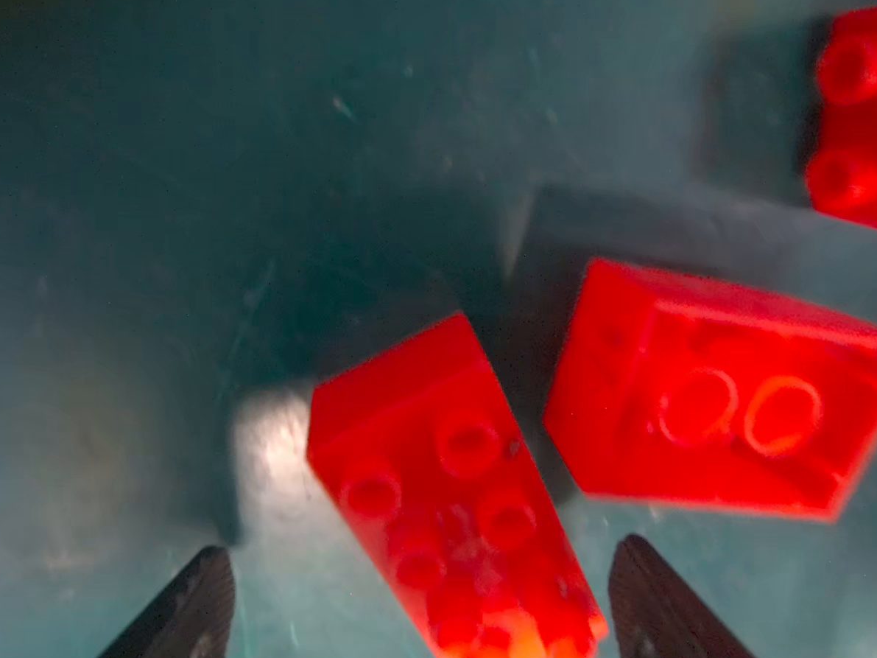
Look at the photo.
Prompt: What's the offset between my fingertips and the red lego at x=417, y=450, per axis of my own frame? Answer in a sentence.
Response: The red lego at x=417, y=450 is 0.1 centimetres right, 2.9 centimetres up and 0.3 centimetres back.

